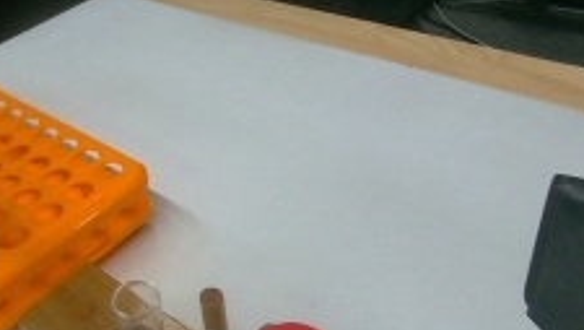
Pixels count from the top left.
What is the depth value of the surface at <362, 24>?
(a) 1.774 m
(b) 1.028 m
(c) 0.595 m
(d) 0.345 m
(c) 0.595 m

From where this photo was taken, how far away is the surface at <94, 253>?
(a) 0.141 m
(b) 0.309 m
(b) 0.309 m

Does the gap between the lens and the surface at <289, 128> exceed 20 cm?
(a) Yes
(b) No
(a) Yes

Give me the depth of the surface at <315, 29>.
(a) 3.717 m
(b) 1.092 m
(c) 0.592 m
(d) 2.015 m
(c) 0.592 m

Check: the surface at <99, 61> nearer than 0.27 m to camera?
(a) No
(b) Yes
(a) No

